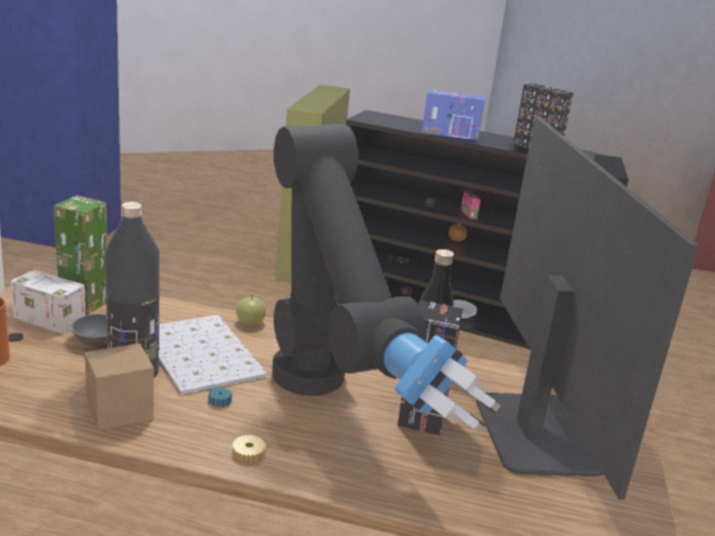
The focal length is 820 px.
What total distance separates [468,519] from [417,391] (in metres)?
0.243

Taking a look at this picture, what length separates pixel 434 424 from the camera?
53.22 inches

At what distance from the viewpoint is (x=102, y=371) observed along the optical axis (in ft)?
4.093

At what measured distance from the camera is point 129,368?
1.264m

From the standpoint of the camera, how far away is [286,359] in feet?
4.785

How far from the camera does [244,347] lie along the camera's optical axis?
1.534 m

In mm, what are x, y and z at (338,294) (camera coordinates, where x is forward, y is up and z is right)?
(1215, -38, -28)

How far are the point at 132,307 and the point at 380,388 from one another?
1.497 feet

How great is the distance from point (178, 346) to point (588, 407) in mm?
739

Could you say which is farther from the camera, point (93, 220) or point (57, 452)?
point (93, 220)

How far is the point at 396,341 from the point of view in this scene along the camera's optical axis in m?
1.116

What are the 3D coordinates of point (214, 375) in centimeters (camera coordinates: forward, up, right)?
(143.3, -18.9, -25.1)

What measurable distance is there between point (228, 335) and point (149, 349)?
209 mm

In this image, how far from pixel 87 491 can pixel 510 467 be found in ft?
4.289

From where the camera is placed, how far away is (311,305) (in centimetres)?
138.7

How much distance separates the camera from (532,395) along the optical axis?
1.338 m

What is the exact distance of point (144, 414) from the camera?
1.300 m

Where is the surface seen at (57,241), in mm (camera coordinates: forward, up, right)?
(1560, 50, -577)

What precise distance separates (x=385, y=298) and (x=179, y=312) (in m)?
0.611
